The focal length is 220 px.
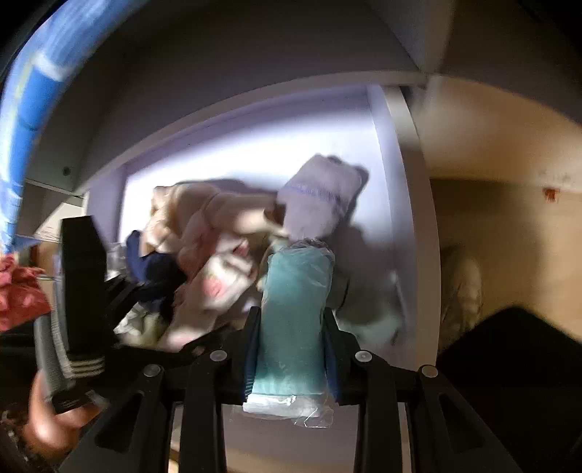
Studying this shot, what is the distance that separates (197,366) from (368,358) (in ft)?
0.217

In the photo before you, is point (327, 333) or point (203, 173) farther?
point (203, 173)

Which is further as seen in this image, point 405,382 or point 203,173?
point 203,173

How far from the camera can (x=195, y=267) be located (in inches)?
7.72

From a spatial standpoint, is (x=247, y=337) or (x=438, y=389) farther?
(x=247, y=337)

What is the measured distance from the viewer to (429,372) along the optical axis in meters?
0.066

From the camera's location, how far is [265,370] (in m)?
0.098

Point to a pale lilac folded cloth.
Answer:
[320,197]

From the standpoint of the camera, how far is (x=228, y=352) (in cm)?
8.2

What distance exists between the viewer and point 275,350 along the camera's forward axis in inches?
3.99

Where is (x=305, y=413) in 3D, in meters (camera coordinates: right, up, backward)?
(0.009, -0.085, -0.095)

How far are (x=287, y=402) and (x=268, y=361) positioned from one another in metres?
0.026

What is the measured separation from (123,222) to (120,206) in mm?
38

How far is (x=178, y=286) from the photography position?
18.7 cm

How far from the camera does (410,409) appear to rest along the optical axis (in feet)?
0.199

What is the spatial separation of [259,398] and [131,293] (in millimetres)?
124

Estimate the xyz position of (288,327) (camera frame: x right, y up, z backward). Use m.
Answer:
(0.000, -0.036, -0.105)

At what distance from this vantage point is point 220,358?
7.7cm
